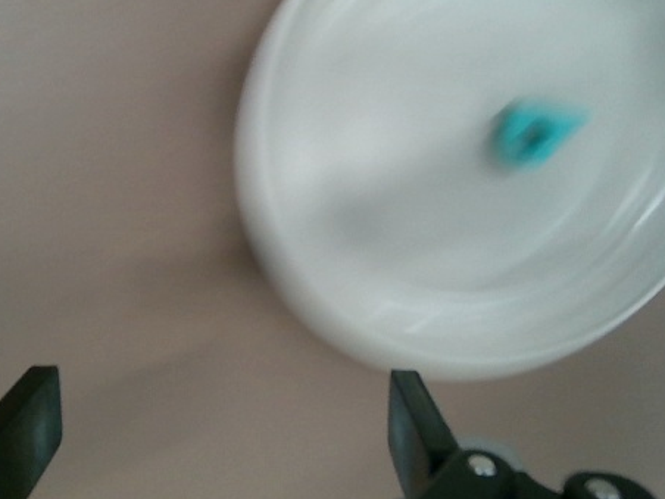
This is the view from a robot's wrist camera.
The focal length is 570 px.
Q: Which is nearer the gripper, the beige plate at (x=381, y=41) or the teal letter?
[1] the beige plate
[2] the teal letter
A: [1] the beige plate
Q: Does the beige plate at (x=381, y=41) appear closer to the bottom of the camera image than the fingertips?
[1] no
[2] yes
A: [1] no
